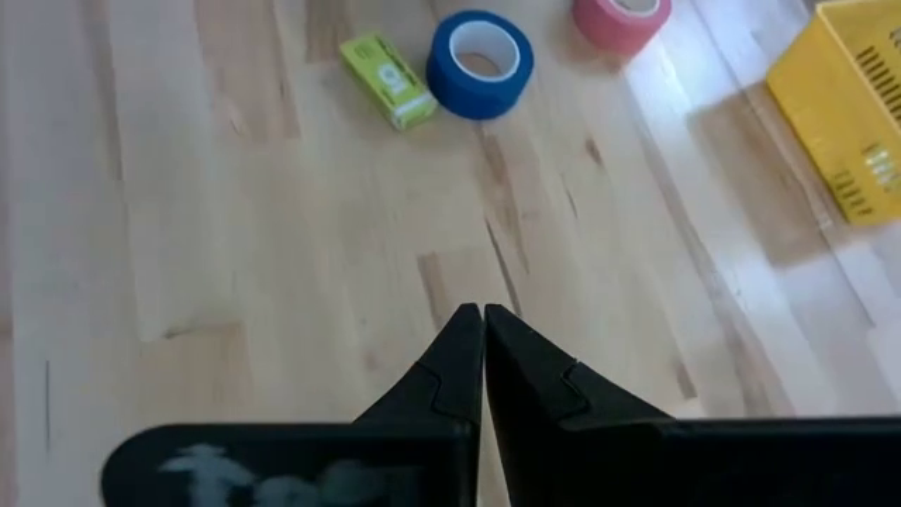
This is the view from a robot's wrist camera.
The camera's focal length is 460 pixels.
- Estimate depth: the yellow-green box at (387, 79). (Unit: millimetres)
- 260 millimetres.
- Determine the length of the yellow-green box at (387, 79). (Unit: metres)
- 0.061 metres.
